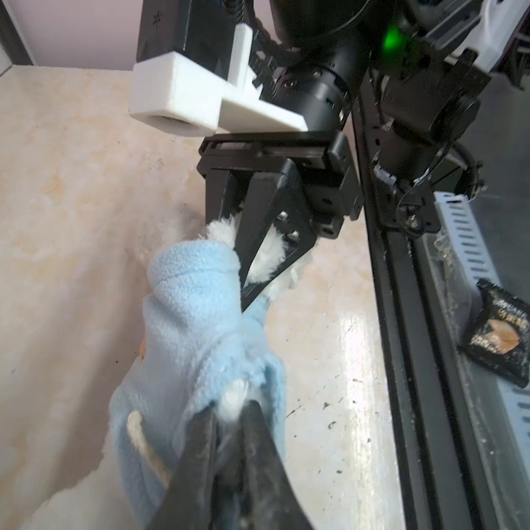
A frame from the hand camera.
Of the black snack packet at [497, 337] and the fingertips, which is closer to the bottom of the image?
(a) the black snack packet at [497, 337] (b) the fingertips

b

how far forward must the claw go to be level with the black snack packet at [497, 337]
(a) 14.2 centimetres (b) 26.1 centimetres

a

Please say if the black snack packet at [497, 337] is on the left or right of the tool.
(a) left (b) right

b

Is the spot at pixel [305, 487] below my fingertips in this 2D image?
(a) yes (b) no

a

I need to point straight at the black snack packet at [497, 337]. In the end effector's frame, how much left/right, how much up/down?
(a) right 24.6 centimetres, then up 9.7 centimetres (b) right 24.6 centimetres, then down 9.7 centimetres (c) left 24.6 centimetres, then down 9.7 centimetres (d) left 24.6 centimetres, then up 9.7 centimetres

b

